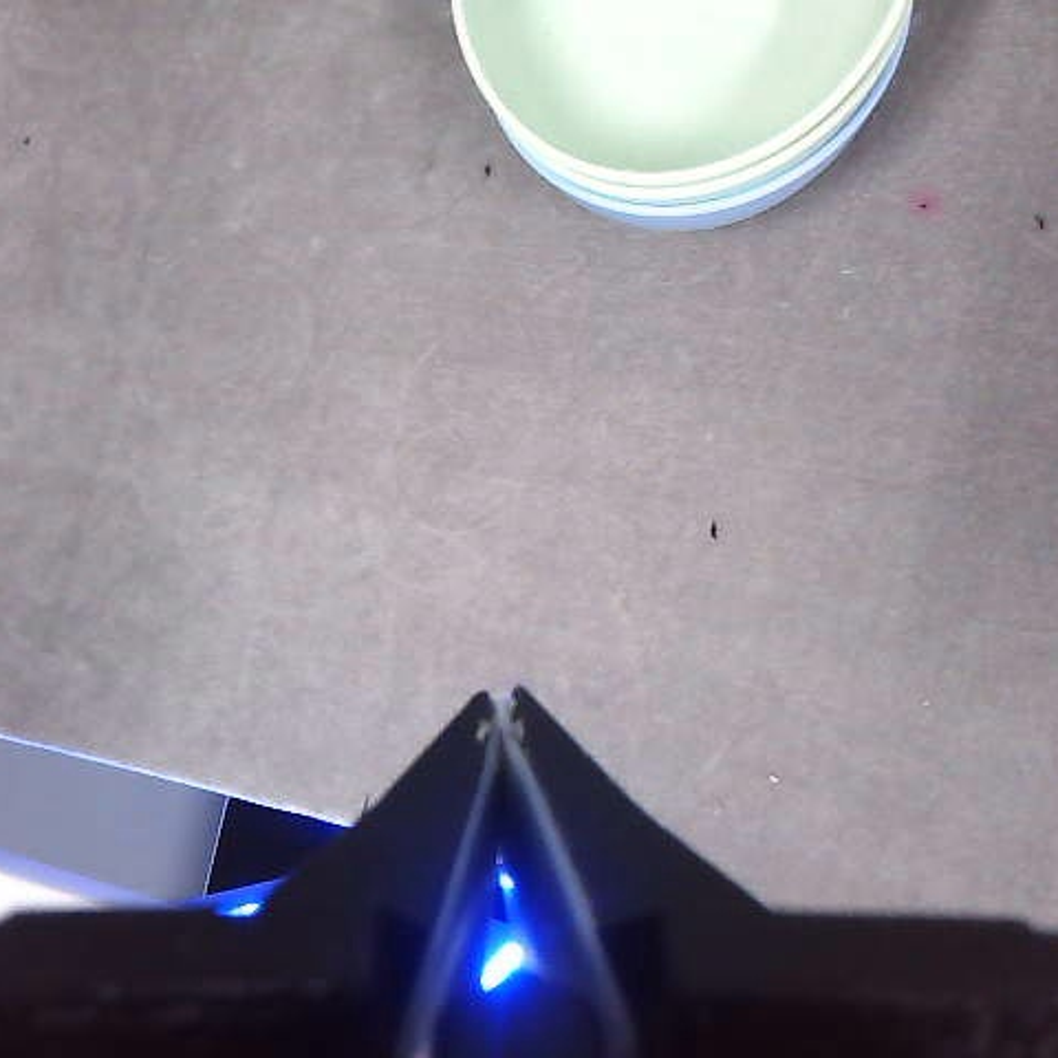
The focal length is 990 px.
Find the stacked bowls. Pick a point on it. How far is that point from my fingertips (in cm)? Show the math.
Where the fingertips would meet: pixel (501, 717), depth ≈ 13.4 cm
Stacked bowls: pixel (684, 100), depth ≈ 36.5 cm
Ahead = object depth - fingertip depth = 36.5 - 13.4 = 23.1 cm
Right of the fingertips ≈ 6.7 cm
Down from the fingertips ≈ -18.2 cm
Distance = √(ahead² + right² + down²) = √(23.1² + 6.7² + (-18.2)²) = 30.2 cm
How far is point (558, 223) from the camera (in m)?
0.379
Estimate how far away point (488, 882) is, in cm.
11.2
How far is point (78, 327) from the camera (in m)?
0.427
